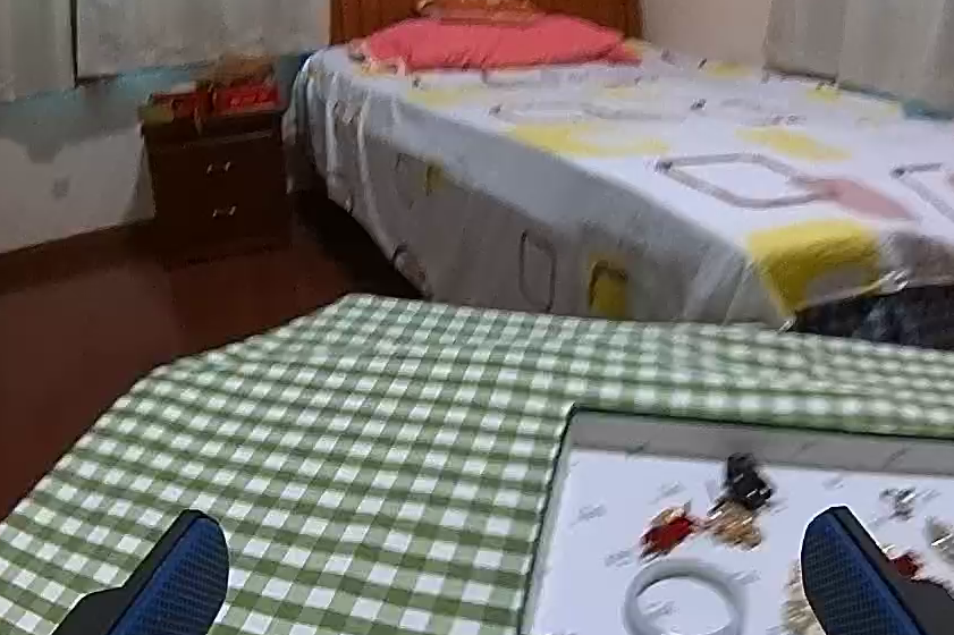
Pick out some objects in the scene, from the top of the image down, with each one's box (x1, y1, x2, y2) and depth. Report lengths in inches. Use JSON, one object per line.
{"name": "red pillow", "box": [356, 15, 636, 71], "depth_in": 82.7}
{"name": "brown wooden nightstand", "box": [143, 108, 292, 260], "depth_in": 80.3}
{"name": "black hair clip", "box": [724, 452, 775, 511], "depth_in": 17.7}

